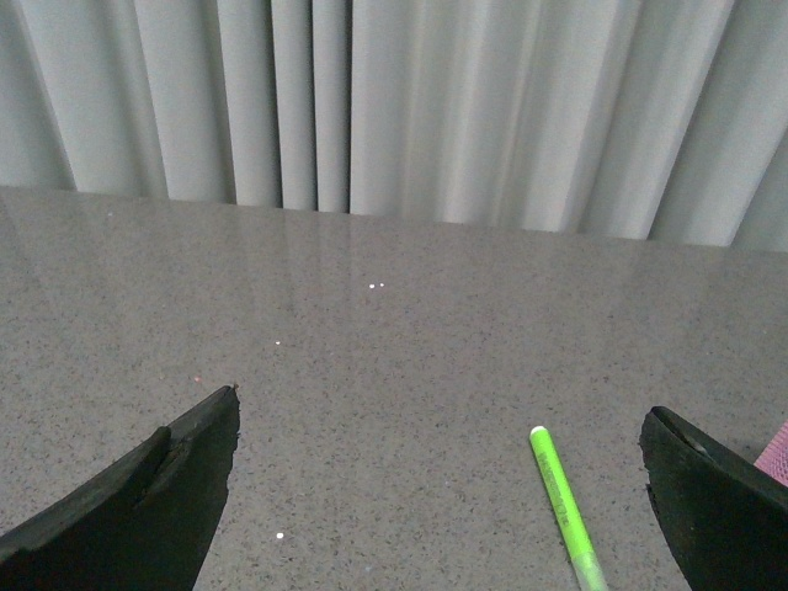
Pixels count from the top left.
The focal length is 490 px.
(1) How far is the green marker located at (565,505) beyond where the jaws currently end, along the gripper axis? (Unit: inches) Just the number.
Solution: 5.2
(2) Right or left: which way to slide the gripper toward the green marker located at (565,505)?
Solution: right
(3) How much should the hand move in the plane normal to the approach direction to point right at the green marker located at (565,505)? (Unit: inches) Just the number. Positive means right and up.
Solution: (4.1, -8.0)
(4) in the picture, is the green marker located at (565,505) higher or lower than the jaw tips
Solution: lower
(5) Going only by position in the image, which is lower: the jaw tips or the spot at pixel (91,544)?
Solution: the spot at pixel (91,544)
